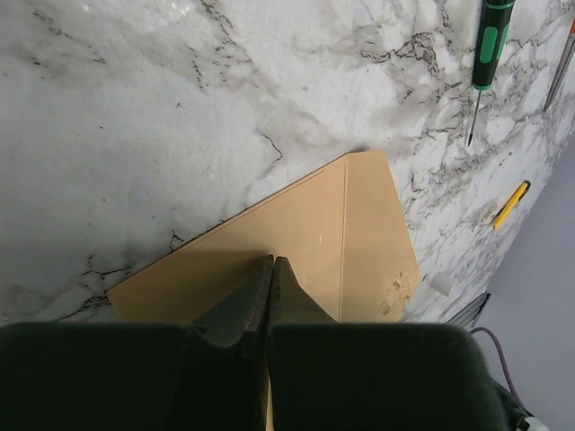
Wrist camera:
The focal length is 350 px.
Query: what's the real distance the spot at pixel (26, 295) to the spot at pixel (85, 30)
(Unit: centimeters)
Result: 6.6cm.
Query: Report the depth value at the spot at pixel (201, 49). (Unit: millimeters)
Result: 92mm.
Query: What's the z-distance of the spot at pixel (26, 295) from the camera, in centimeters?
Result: 8.9cm.
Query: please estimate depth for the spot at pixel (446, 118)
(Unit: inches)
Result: 8.5in.
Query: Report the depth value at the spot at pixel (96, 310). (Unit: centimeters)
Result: 10.5cm.
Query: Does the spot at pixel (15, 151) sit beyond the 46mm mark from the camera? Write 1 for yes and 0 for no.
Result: 1
